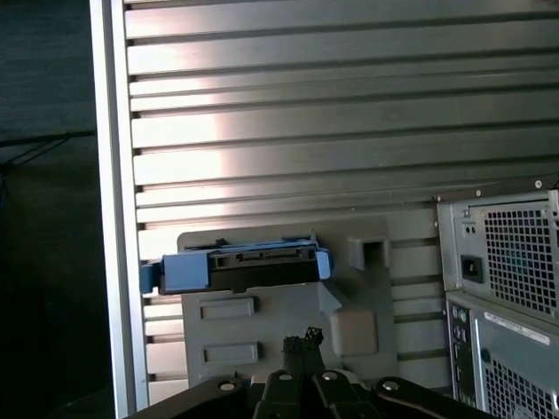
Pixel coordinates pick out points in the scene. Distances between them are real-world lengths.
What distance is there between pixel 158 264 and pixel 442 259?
11.16 inches

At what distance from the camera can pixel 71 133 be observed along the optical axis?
3.445ft

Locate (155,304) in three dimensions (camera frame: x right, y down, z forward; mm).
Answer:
(-130, 100, 365)

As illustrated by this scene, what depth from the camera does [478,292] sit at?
322 mm

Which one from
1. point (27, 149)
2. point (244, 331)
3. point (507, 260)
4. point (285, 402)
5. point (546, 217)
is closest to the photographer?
point (285, 402)

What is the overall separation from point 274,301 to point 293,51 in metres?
0.262

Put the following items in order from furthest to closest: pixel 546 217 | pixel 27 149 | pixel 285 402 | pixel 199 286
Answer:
1. pixel 27 149
2. pixel 546 217
3. pixel 199 286
4. pixel 285 402

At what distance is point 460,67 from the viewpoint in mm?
376

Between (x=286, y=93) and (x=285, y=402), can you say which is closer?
(x=285, y=402)

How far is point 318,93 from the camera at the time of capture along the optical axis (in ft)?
1.224

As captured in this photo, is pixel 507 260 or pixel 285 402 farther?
pixel 507 260

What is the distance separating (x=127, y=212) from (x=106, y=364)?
99.2cm

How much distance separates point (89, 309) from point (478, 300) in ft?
3.845

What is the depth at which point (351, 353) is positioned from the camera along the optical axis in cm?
22.2

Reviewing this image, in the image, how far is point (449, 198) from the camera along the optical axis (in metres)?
0.336

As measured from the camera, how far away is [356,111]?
0.373m

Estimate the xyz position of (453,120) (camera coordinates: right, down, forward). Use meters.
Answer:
(0.187, -0.096, 0.375)

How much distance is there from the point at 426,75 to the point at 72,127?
116.5 centimetres

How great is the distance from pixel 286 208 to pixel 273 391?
27.5 centimetres

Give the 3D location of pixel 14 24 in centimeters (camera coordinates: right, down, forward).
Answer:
(-89.3, -62.3, 117.9)

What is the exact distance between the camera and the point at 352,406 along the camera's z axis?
92 mm

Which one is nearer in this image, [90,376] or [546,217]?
[546,217]

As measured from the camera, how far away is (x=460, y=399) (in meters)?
0.341
